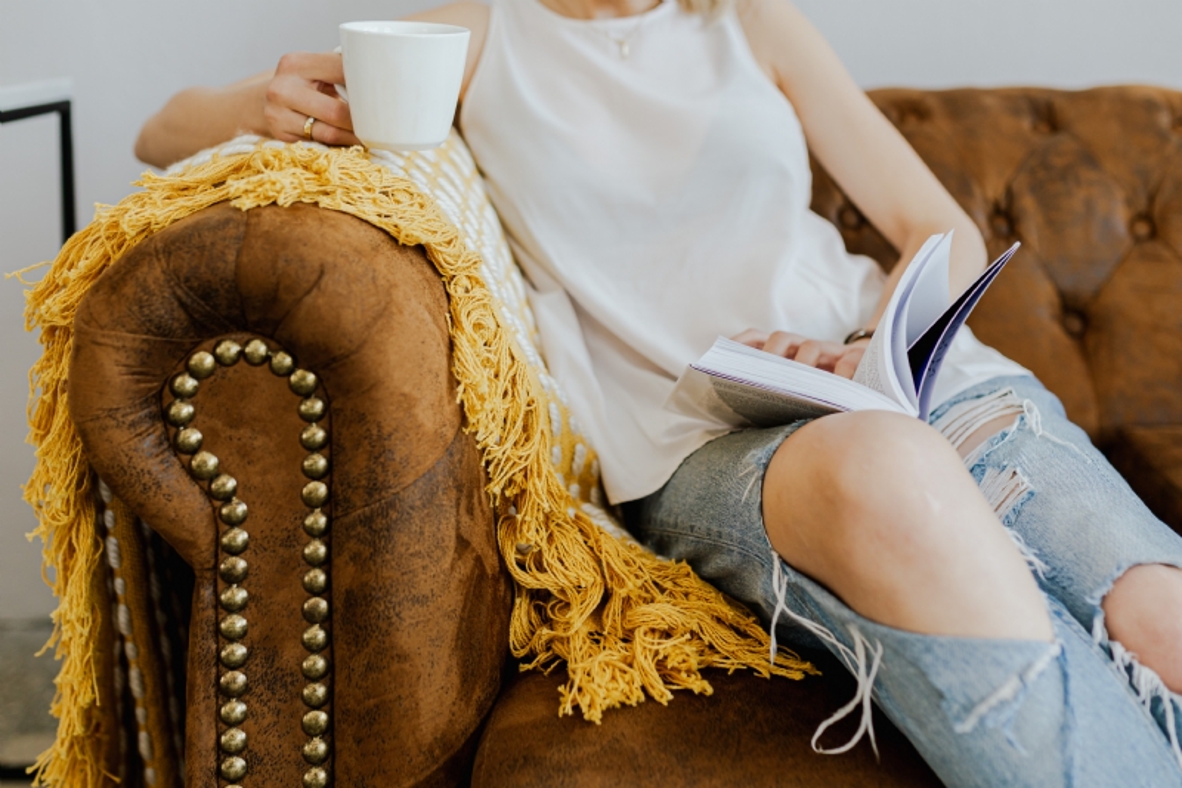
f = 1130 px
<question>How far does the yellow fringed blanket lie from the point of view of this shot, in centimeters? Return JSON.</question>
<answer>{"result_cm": 78.5}</answer>
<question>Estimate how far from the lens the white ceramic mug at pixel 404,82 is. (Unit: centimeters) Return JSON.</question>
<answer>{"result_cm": 77.4}</answer>
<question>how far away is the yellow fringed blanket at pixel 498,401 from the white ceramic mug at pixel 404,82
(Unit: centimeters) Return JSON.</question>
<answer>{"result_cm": 22.9}</answer>
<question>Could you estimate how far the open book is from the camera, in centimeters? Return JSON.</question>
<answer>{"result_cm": 80.7}</answer>
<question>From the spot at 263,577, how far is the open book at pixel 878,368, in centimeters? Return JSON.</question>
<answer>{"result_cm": 45.0}</answer>
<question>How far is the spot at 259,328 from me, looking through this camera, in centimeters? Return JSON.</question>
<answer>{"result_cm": 72.0}</answer>
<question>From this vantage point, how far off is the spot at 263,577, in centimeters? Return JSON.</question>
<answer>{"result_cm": 74.9}</answer>
